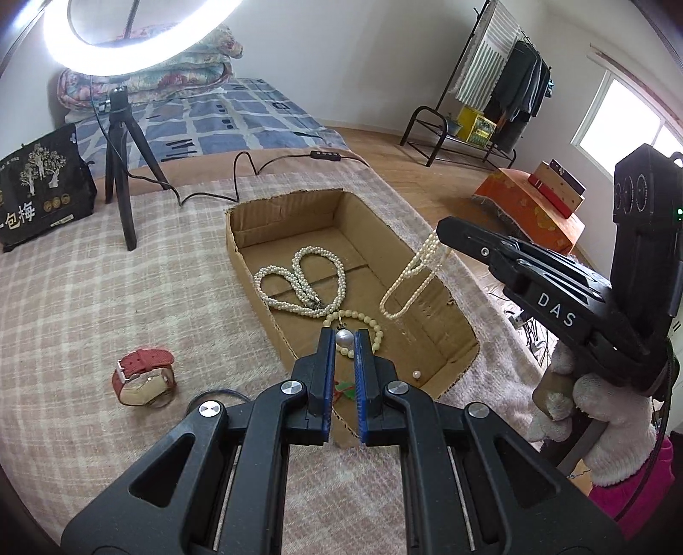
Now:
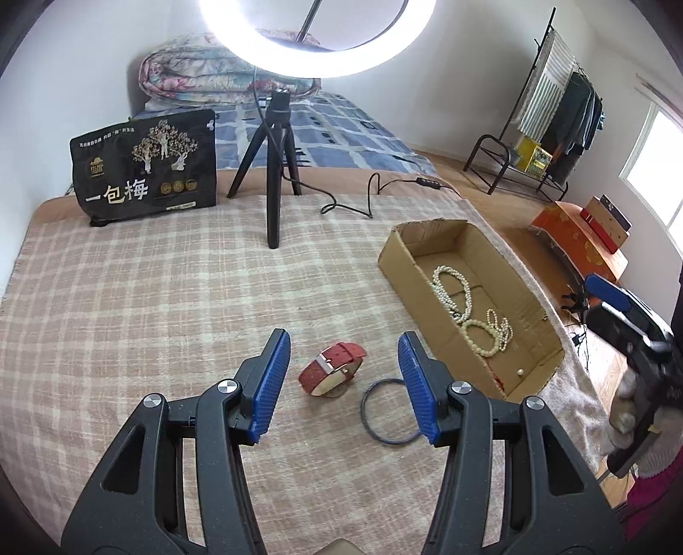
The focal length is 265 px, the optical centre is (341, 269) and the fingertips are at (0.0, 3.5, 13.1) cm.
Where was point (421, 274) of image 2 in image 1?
[242, 262]
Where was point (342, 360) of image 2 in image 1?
[133, 369]
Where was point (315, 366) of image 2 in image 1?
[116, 375]
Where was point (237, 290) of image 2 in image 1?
[91, 298]
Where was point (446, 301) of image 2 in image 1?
[303, 290]
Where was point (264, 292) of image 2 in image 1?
[109, 298]
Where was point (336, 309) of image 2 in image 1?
[171, 309]
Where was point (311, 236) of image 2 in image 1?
[166, 231]
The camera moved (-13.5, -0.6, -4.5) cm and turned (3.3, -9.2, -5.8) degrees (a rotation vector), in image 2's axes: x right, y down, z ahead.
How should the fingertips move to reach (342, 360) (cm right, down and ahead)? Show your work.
Same point in image 1: (133, 369)
Lens distortion: too large to triangulate
Depth by eye ≈ 20.1 cm
Right of the camera ≈ 0.0 cm
Down from the camera ≈ 7.2 cm
Offset = (right, down, depth) − fingertips = (0.0, 7.2, 20.1) − (0.0, 3.5, 13.1) = (0.0, 3.7, 7.0) cm
Between the fingers? no
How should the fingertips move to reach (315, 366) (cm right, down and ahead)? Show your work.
Same point in image 1: (116, 375)
Lens distortion: too large to triangulate
Depth by eye ≈ 20.0 cm
Right of the camera ≈ -2.1 cm
Down from the camera ≈ 7.7 cm
Offset = (right, down, depth) − fingertips = (-2.1, 7.7, 20.0) − (0.0, 3.5, 13.1) = (-2.1, 4.2, 6.9) cm
Between the fingers? no
